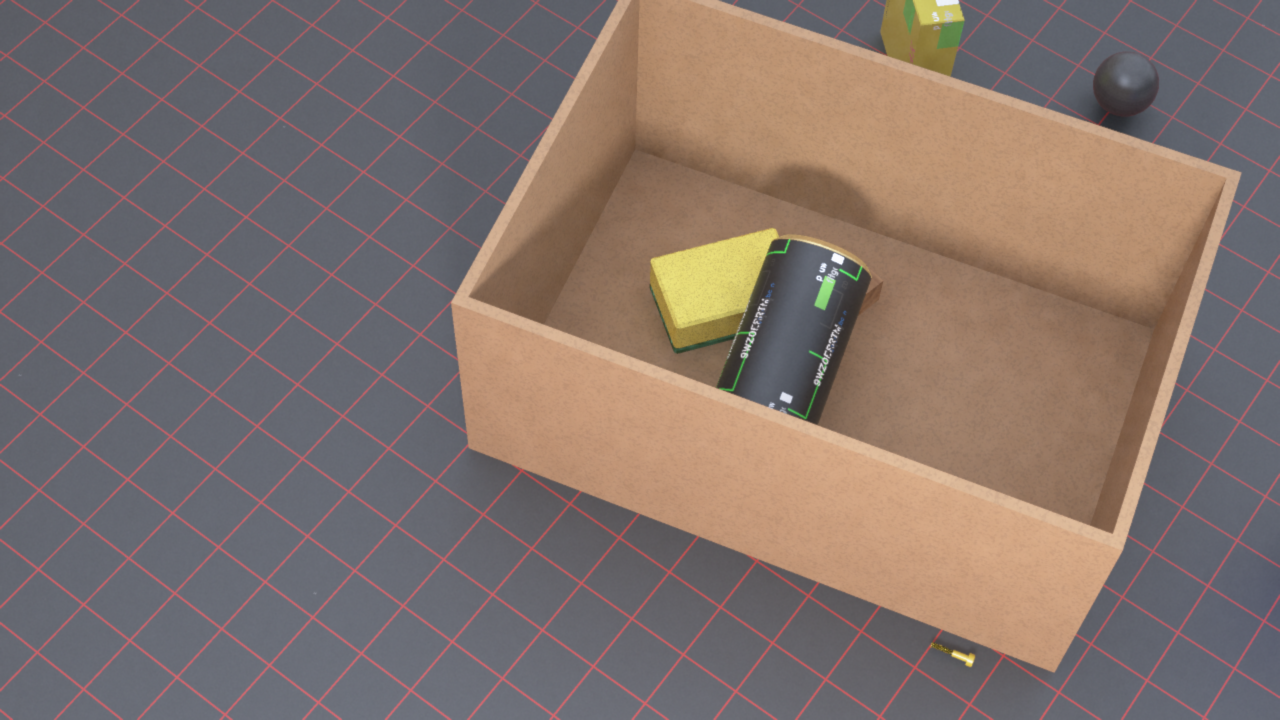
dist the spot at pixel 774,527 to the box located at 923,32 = 0.37 meters.
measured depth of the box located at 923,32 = 1.27 meters.
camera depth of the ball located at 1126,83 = 1.31 meters.
